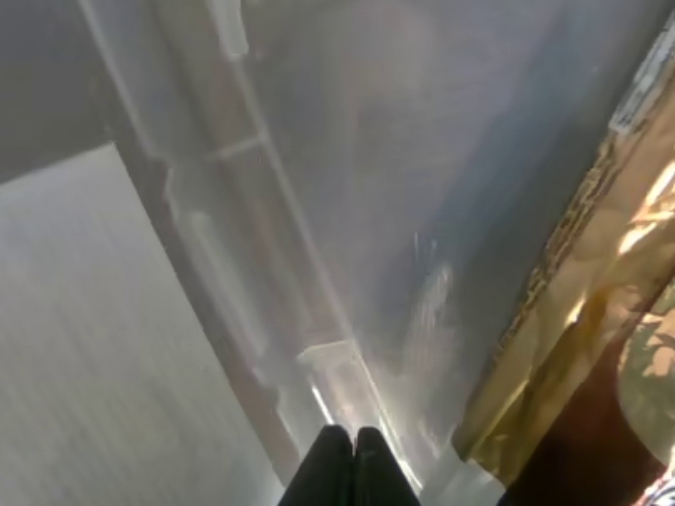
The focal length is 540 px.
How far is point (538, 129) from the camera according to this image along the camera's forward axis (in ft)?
0.316

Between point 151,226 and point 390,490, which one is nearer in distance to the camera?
point 390,490

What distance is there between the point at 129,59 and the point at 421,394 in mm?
89

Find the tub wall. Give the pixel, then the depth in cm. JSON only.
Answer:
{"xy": [219, 204], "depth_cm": 10.8}

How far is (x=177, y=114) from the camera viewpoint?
102 mm

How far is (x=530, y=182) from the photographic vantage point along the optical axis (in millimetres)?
100

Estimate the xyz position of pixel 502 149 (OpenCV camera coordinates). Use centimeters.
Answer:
(3.0, -1.9, 9.8)

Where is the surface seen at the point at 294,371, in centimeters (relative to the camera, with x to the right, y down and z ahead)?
(-0.9, 2.6, 12.0)

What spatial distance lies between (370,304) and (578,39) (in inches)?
2.44

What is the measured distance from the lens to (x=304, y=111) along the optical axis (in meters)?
0.099

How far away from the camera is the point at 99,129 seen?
0.103 metres

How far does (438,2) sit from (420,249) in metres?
0.045

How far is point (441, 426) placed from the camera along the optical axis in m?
0.121

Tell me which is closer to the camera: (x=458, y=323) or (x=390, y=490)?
(x=390, y=490)

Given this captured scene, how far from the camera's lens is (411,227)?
0.105m

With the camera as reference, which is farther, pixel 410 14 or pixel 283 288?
pixel 283 288

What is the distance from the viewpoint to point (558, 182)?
9.9 centimetres
